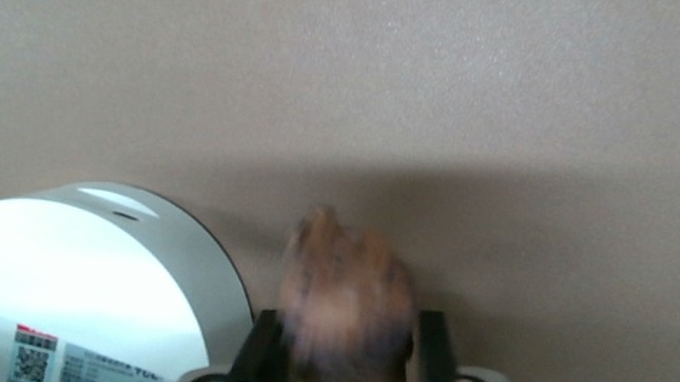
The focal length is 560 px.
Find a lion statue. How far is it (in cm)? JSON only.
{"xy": [344, 335], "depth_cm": 14.0}
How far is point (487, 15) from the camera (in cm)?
18.4
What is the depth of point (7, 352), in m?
0.177
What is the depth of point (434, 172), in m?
0.189
